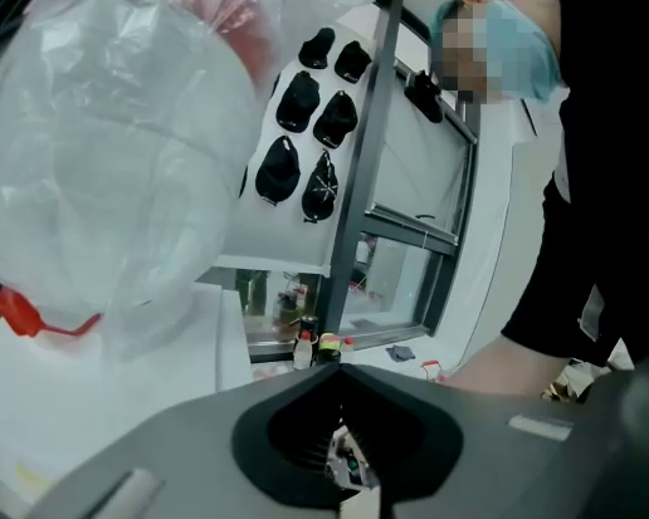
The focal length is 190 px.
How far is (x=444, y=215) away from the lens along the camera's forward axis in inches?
40.52

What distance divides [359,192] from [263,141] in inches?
15.79

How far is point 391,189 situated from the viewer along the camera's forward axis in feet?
2.653

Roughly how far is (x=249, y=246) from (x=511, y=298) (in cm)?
138.7

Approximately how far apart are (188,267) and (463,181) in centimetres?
150.1

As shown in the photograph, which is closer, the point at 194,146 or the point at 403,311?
the point at 194,146

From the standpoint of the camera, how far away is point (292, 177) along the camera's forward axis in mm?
636

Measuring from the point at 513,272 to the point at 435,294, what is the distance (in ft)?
1.750

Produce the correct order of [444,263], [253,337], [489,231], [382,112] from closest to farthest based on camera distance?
1. [382,112]
2. [253,337]
3. [489,231]
4. [444,263]

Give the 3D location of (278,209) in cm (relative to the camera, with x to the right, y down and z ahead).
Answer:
(-17.1, -18.8, 69.2)

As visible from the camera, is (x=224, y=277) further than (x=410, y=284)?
No

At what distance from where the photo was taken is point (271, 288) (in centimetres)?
83.7

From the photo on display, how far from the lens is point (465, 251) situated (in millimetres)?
1085

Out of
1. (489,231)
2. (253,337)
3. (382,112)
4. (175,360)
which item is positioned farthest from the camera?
(489,231)

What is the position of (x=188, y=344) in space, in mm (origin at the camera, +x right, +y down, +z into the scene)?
(-115, 70, 132)

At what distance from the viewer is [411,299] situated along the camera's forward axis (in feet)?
3.934

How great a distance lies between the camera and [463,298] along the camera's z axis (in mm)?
1051

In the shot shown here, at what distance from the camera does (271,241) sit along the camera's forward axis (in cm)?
71.2

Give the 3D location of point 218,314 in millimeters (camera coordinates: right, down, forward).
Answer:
(-125, 63, 202)

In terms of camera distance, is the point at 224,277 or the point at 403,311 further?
the point at 403,311

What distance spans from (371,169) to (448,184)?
0.640 meters

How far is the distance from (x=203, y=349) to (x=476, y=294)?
4.446 feet

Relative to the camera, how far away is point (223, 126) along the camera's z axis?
0.105m
